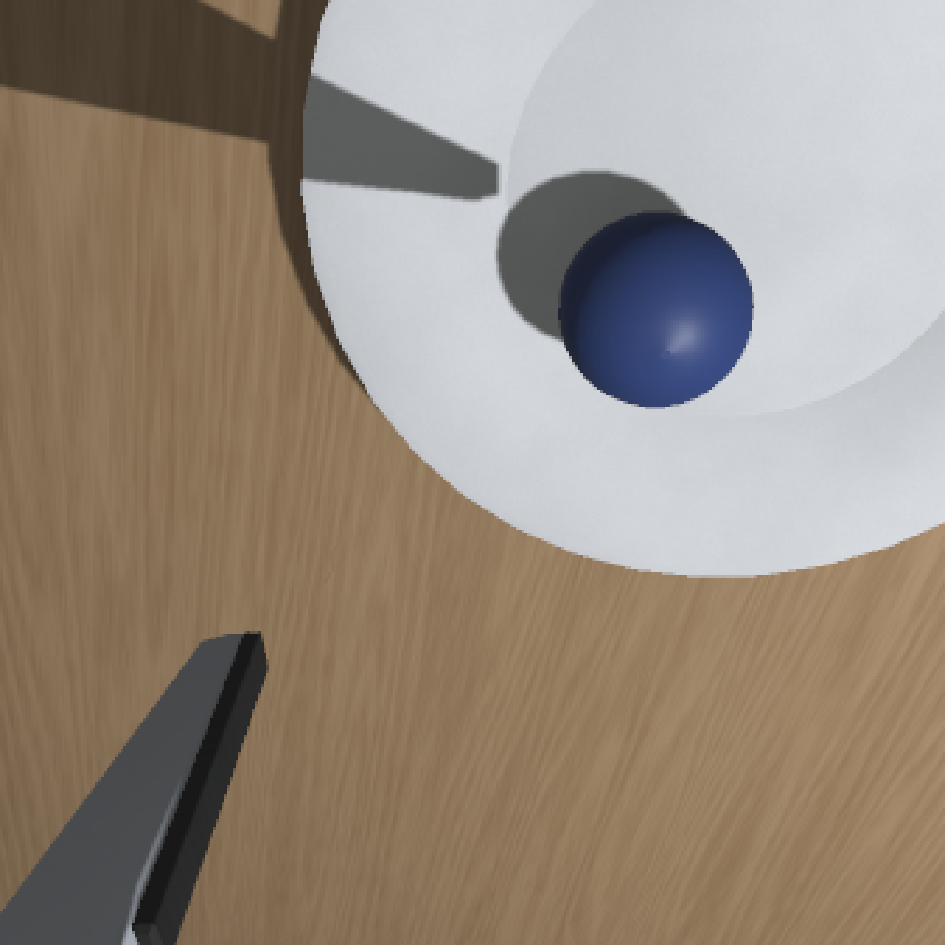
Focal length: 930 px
Relative to my fingers, the plate @ x=792, y=79 is on my right.
Relative to my fingers, the ball @ x=654, y=309 is on my right.
Relative to my fingers, the surface at x=943, y=581 is on my right.
Relative to my fingers, the surface at x=926, y=907 is on my right.
Relative to my fingers, the surface at x=287, y=312 is on my left.
As shown by the wrist cam, the gripper reaches the plate @ x=792, y=79 in aim by moving up.
